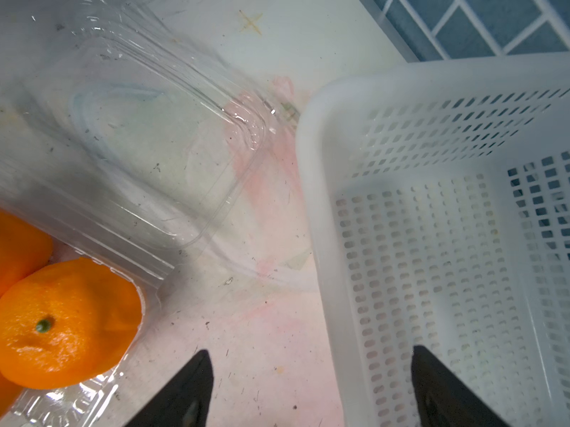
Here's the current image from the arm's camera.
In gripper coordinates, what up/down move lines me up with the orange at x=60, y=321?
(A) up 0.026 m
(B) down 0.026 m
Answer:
(B)
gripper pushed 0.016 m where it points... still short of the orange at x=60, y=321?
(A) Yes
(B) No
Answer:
(A)
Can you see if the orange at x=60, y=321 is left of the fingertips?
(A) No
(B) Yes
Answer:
(B)
